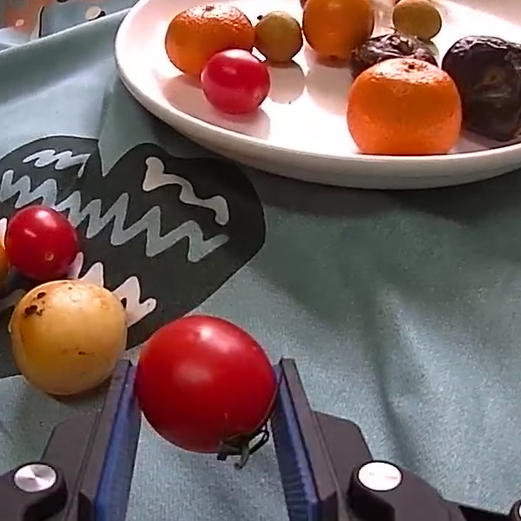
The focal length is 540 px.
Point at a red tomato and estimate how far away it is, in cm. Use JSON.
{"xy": [204, 386], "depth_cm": 10.5}
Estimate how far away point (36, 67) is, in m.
0.312
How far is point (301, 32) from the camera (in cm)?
25.7
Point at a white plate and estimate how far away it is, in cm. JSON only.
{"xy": [518, 8], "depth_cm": 26.5}
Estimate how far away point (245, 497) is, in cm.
13.6
